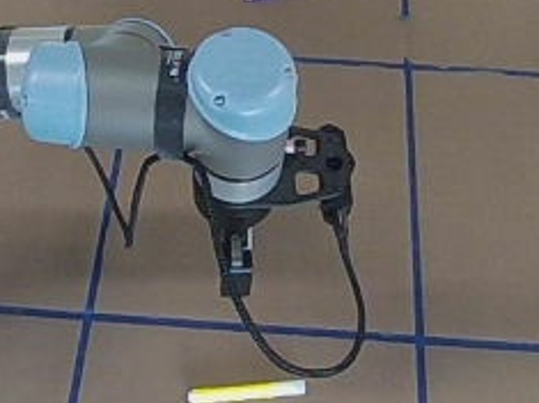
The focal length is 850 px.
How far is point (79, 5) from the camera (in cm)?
130.4
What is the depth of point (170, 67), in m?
0.598
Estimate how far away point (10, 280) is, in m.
1.051
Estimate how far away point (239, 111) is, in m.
0.565
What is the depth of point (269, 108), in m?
0.569
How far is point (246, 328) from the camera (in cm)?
101.6
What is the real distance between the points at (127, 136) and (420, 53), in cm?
74.4
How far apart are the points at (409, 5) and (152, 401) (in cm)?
69.2
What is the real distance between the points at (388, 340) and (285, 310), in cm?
12.7
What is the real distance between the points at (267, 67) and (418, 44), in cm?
73.1
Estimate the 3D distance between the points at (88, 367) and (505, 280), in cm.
51.8
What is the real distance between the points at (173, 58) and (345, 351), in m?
0.548
